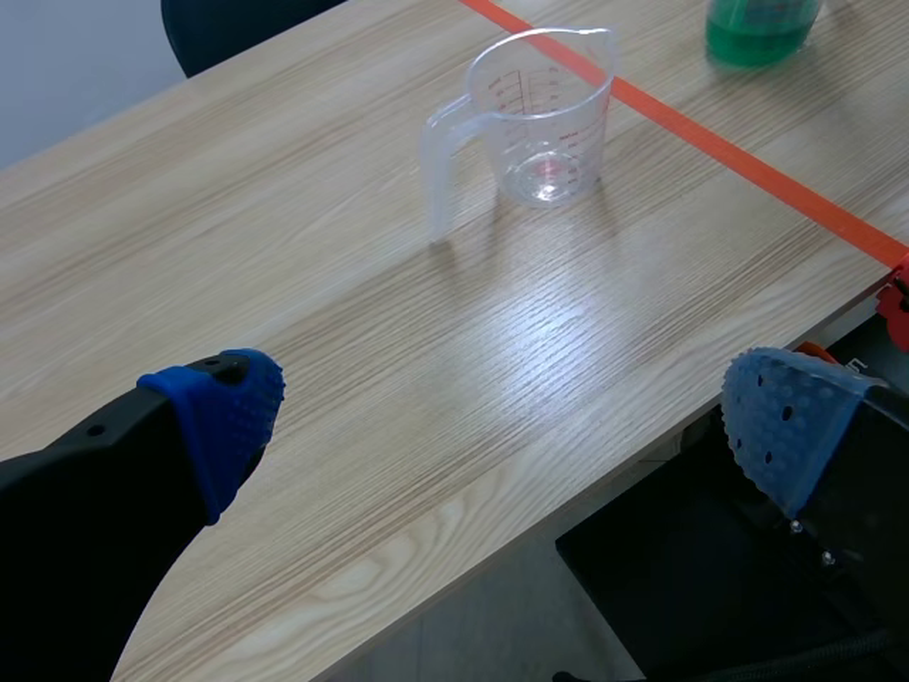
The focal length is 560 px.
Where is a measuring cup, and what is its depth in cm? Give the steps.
Position in the image: (537, 117)
Endpoints: (421, 143), (605, 119)
Apparent span = √((605 − 421)² + (143 − 119)²) = 186 px
Physical span ≈ 11.4 cm
Depth = focal length × physical span ÷ apparent span = 560 × 11.4 ÷ 186 = 34.3 cm
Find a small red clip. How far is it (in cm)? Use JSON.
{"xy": [888, 294], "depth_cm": 31.3}
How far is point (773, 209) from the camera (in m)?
0.357
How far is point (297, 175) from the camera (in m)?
0.468
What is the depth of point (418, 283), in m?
0.378
